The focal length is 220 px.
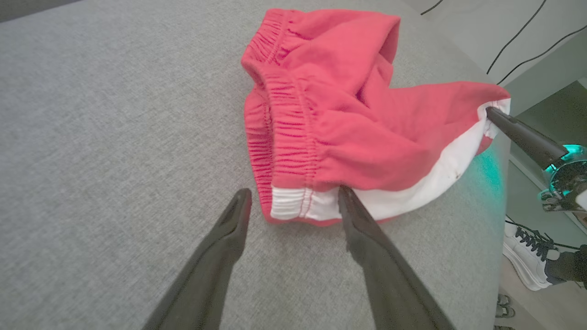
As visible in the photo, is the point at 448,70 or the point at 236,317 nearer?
the point at 236,317

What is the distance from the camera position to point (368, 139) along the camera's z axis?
10.7 centimetres

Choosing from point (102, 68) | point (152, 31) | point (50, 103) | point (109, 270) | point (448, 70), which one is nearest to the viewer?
point (109, 270)

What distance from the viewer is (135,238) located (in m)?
0.11

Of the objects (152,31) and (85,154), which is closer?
(85,154)

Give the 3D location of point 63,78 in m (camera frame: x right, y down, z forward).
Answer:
(-0.150, -0.063, 0.138)

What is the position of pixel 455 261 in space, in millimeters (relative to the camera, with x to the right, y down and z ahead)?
(139, 75, 188)

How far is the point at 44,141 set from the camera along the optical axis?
0.12 meters

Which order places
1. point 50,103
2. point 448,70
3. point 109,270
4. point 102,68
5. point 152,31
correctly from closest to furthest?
point 109,270, point 50,103, point 102,68, point 152,31, point 448,70

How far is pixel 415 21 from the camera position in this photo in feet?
1.39

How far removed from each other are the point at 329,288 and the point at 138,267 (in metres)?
0.10

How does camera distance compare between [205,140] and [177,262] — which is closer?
[177,262]

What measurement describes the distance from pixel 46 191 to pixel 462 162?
25.6 cm

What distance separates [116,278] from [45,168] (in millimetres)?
71

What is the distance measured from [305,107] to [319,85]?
17mm

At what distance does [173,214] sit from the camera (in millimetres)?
121

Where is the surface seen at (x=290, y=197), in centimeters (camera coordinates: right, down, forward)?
(-0.1, 1.1, 10.4)

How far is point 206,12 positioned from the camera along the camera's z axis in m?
0.21

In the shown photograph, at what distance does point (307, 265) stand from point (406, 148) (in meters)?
0.09

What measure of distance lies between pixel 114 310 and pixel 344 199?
11.3cm

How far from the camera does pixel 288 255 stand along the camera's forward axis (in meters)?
0.13

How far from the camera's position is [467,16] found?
70.7 cm

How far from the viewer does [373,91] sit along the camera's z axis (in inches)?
5.22
